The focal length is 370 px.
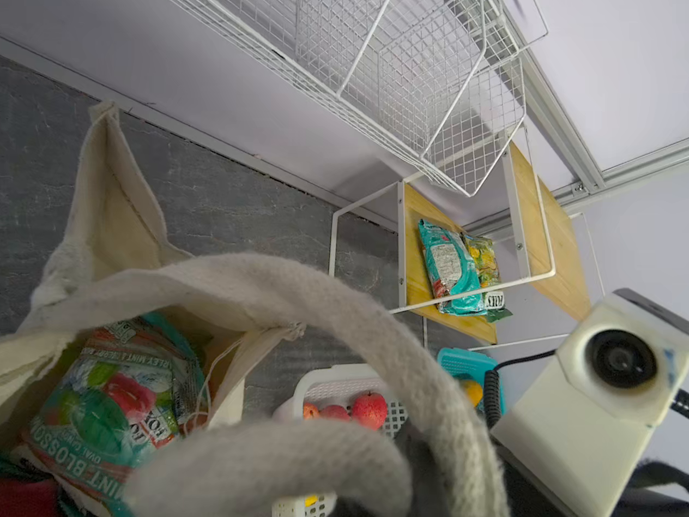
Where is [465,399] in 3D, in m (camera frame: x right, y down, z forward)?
(0.028, 0.031, 0.083)

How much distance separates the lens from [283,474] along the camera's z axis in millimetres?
71

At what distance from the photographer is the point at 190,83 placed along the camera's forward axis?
49.5 centimetres

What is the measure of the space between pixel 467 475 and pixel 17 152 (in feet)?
1.617

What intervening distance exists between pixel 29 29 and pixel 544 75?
599mm

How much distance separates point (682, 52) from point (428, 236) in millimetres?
403

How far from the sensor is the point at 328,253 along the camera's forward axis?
26.07 inches

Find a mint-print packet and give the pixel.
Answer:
[107, 412]

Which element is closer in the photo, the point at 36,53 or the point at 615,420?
the point at 615,420

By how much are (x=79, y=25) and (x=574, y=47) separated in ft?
1.878

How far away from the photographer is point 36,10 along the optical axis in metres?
0.407

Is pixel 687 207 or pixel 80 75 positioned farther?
pixel 687 207

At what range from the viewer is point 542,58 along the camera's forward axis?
454 mm

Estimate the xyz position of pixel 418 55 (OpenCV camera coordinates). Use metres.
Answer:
(0.096, -0.238, 0.454)

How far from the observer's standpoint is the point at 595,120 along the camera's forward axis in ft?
1.833

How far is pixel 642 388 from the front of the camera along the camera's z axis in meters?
0.116

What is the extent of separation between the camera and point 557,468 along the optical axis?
0.126m

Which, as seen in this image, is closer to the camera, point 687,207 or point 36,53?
point 36,53
